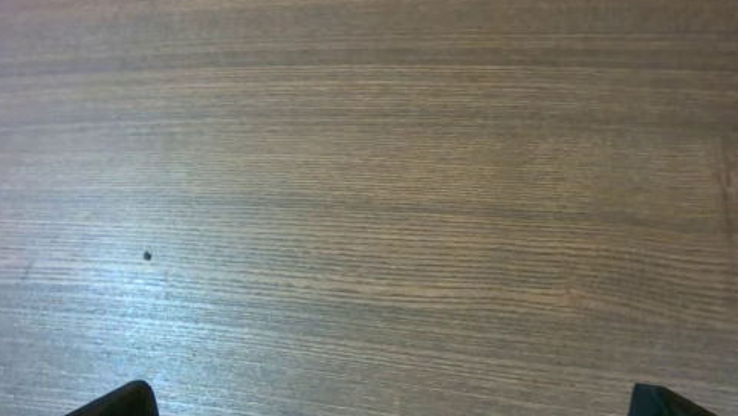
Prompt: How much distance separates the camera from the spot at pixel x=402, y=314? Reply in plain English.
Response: 0.242 metres, roughly.

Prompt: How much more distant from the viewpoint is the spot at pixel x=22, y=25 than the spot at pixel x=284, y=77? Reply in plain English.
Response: Estimated 0.072 metres.

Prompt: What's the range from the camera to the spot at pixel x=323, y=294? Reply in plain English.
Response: Maybe 0.255 metres.

